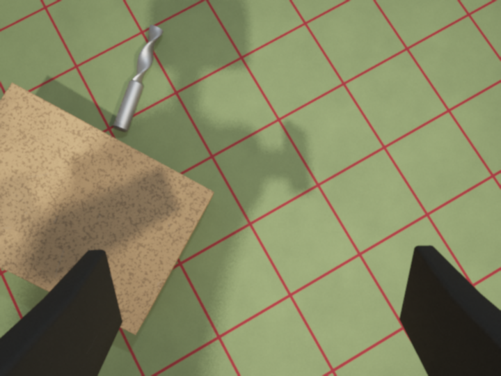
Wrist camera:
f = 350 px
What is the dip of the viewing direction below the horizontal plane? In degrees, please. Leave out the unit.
82
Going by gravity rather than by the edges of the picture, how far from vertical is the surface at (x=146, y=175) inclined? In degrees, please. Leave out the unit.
82
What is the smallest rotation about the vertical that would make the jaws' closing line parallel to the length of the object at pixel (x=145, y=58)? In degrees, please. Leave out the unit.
72
